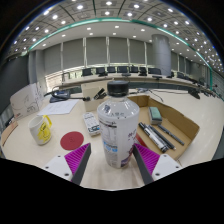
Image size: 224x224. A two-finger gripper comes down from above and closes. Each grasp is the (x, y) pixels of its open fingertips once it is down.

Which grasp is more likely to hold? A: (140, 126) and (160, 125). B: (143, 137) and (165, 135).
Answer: B

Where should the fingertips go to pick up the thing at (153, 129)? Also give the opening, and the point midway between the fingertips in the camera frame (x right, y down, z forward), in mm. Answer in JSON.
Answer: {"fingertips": [[143, 138], [166, 136]], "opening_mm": 88, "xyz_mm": [143, 86, 257]}

